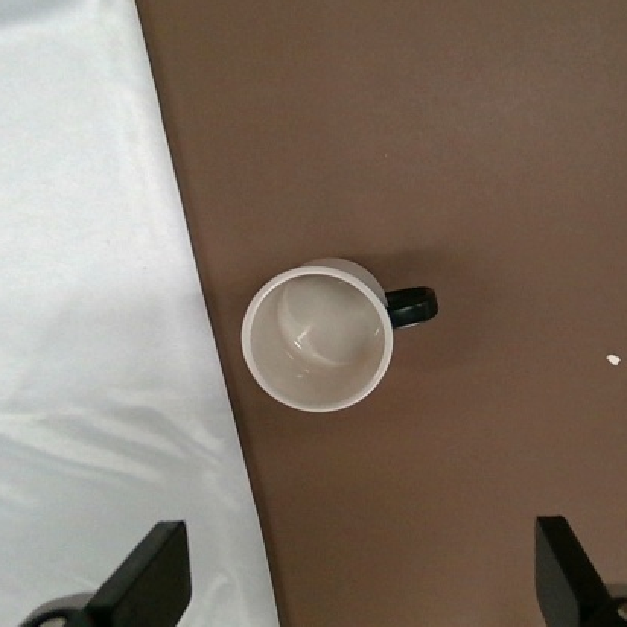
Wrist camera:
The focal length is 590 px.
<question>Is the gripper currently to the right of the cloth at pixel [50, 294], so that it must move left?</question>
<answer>yes</answer>
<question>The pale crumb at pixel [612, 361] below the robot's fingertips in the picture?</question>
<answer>No.</answer>
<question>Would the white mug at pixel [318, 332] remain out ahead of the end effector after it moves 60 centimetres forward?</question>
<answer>no</answer>
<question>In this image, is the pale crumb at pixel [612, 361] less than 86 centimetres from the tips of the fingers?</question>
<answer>yes</answer>
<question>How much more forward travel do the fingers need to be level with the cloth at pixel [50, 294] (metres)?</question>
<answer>The cloth at pixel [50, 294] is 0.296 metres ahead.</answer>
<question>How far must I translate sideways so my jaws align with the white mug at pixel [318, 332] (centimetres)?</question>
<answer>It's 5.1 centimetres to the left.</answer>
